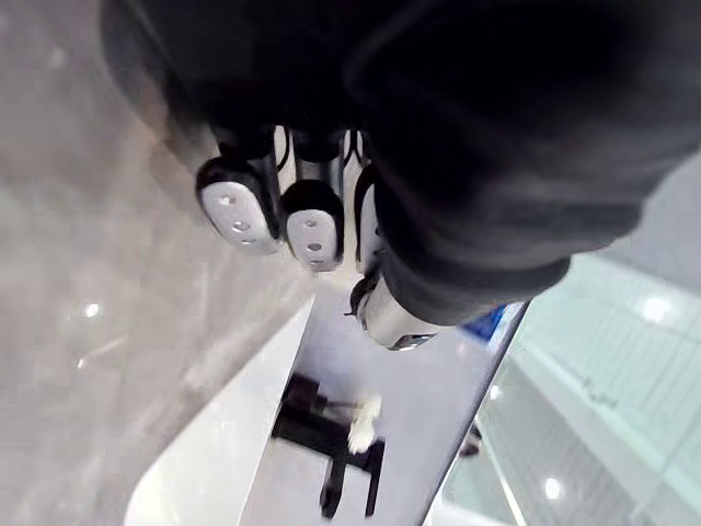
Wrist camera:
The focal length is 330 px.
Checking: how far is the spot at (x=56, y=199) from my camera right now?
a. 12mm
b. 71mm
c. 21mm
d. 39mm
Answer: b.
How far from the camera would you say the spot at (x=52, y=480) is?
a. 72mm
b. 45mm
c. 191mm
d. 118mm
Answer: d.
How far back from the lens is the spot at (x=231, y=220)?
a. 13mm
b. 27mm
c. 54mm
d. 109mm
Answer: d.
The spot at (x=117, y=59) — depth?
a. 121mm
b. 22mm
c. 39mm
d. 68mm
Answer: d.
depth of the spot at (x=11, y=297)
a. 75mm
b. 160mm
Answer: a.
From this vantage point, how far off is the spot at (x=76, y=79)?
a. 64mm
b. 121mm
Answer: a.
